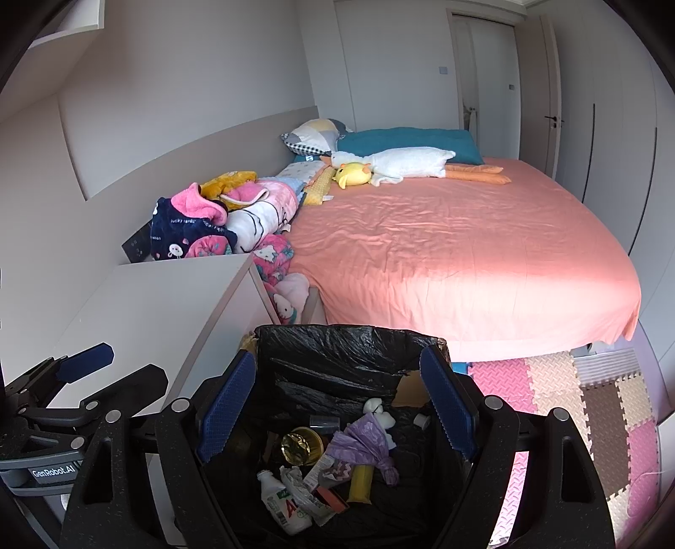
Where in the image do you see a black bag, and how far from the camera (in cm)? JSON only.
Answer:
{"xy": [337, 341], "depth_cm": 39.6}

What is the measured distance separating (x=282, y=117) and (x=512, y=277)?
5.761ft

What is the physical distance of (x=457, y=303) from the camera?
76.1 cm

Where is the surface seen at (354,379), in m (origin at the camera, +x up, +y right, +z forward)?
(-0.168, 0.029, 0.437)

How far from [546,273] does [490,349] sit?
35.2 cm

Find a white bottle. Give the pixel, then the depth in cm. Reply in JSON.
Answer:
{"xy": [283, 503], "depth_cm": 32.2}

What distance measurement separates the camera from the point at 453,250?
824 mm

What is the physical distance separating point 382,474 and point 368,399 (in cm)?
15.9

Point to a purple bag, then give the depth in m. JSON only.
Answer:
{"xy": [363, 444], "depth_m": 0.392}

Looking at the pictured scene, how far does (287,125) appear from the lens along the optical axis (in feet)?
5.416

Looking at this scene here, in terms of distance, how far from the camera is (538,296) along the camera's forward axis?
2.218 feet

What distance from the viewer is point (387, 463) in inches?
14.30

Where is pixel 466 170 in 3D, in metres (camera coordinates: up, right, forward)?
(0.670, 0.759, 1.293)

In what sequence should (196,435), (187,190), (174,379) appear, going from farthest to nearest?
(187,190)
(174,379)
(196,435)

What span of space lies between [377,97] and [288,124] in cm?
118.6

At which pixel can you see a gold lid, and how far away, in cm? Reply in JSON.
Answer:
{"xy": [300, 444], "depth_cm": 39.1}

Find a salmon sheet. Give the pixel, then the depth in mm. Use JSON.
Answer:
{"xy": [456, 249], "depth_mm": 825}

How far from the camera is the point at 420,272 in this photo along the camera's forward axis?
2.555 ft

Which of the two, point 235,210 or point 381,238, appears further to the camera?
point 381,238

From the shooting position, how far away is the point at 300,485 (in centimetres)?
33.8

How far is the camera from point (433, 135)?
149.4cm
